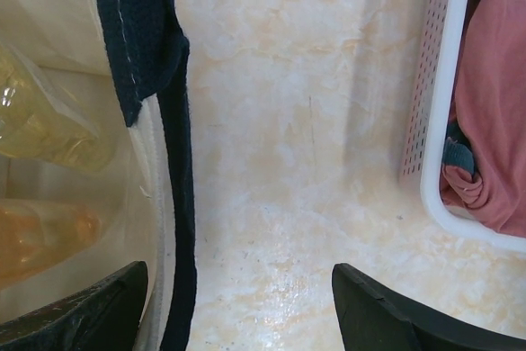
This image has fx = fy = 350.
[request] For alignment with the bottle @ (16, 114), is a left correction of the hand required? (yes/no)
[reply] yes
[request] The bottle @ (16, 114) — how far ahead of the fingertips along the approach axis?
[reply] 3.2 in along the approach axis.
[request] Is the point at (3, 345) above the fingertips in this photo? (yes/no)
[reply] No.
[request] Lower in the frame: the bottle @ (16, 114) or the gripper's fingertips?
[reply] The gripper's fingertips are lower in the frame.
